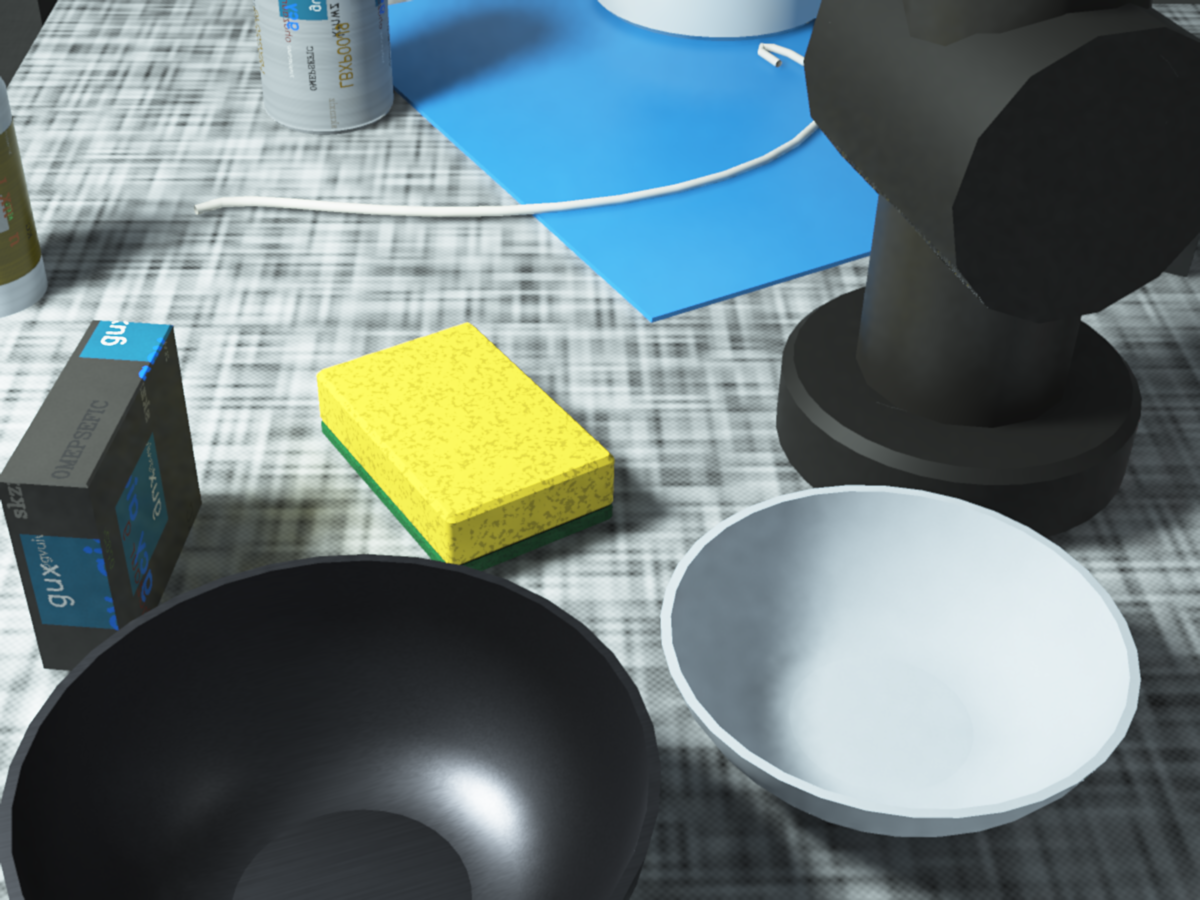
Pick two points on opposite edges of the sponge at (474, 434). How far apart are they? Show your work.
True size ≈ 7.2 cm
Edge pixels: (389, 509), (535, 383)
Apparent size = √((535 - 389)² + (509 - 383)²) = 193 px
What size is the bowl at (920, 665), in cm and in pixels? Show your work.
True size ≈ 13.8 cm
Edge pixels: (661, 628), (1137, 696)
Apparent size = √((1137 - 661)² + (696 - 628)²) = 481 px
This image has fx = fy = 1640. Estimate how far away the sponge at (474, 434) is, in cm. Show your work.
Depth = focal length · true size / apparent size = 1640 · 7.2 / 193 = 61.2 cm
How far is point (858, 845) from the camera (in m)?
0.48
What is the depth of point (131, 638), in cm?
45.8
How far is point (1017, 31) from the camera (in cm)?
49.4
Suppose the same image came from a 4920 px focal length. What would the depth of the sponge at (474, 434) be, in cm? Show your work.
Depth = focal length · true size / apparent size = 4920 · 7.2 / 193 = 183.5 cm
